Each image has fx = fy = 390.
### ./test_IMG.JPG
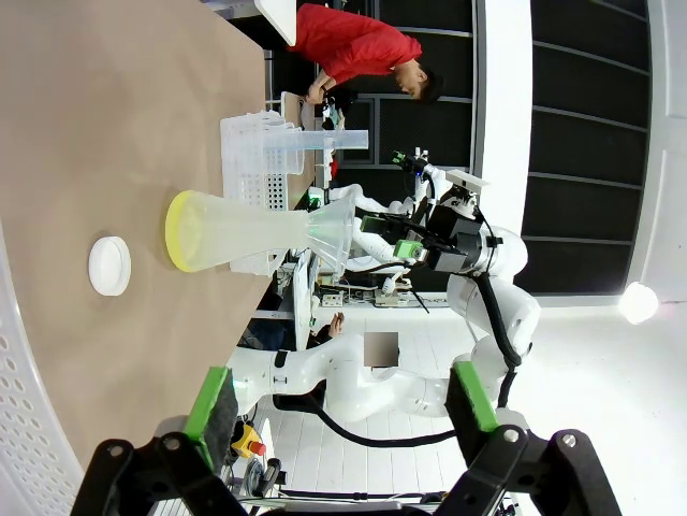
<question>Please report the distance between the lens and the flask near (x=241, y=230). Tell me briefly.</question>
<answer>I'd estimate 0.43 m.</answer>
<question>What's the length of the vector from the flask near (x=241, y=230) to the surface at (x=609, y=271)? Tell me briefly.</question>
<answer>Just about 5.88 m.</answer>
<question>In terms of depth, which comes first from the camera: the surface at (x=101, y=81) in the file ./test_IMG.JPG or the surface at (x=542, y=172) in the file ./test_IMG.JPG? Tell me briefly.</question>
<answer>The surface at (x=101, y=81) in the file ./test_IMG.JPG is closest.</answer>
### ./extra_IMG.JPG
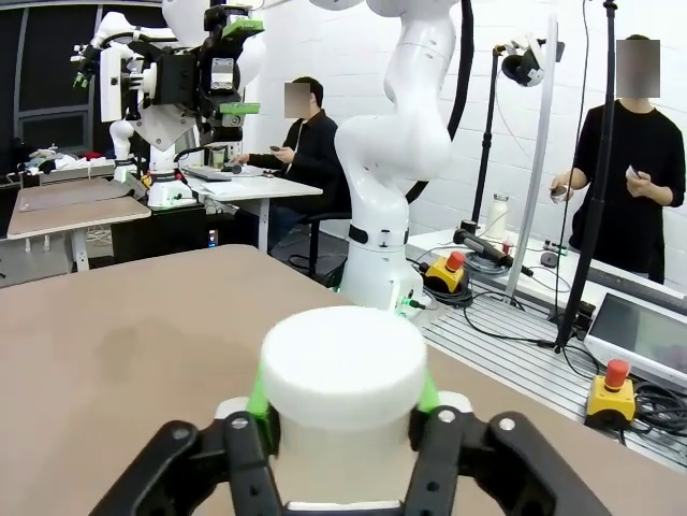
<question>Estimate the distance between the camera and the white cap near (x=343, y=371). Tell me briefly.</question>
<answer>It's roughly 0.11 m from the lens.</answer>
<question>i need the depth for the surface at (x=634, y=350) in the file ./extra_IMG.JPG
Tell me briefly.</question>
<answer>It's roughly 0.60 m from the lens.</answer>
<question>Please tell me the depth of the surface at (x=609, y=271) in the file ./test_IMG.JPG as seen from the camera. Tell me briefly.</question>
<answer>4.72 m, roughly.</answer>
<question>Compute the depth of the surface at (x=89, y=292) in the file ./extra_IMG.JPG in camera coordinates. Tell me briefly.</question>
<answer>I'd say 0.49 m.</answer>
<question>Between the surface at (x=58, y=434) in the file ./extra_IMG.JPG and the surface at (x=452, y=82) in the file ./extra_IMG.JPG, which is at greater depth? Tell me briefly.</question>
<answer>The surface at (x=452, y=82) in the file ./extra_IMG.JPG, by depth.</answer>
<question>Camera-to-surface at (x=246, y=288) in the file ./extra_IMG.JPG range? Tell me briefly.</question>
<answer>Close to 0.55 m.</answer>
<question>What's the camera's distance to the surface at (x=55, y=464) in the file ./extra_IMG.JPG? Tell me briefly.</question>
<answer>0.21 m.</answer>
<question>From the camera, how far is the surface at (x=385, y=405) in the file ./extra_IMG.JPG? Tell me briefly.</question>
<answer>Somewhere near 0.10 m.</answer>
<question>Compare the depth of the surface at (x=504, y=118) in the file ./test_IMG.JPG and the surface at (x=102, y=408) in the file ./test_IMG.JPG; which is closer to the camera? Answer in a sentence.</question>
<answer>The nearer one is the surface at (x=102, y=408) in the file ./test_IMG.JPG.</answer>
